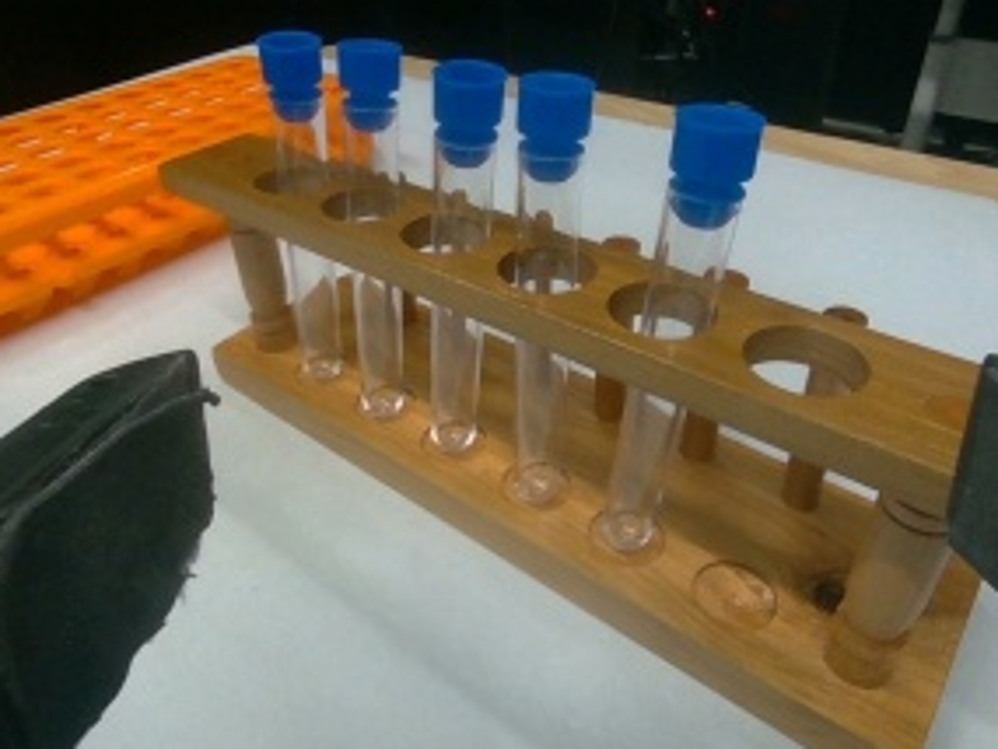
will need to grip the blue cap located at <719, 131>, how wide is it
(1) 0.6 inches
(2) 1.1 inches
(1)
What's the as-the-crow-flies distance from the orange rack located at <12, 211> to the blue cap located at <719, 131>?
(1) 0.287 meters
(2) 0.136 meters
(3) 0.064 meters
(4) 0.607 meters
(1)
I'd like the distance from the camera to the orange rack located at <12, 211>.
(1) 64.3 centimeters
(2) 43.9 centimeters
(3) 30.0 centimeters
(3)
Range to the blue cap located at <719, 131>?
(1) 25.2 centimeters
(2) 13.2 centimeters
(2)
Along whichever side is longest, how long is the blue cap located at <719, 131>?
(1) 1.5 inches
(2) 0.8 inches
(2)
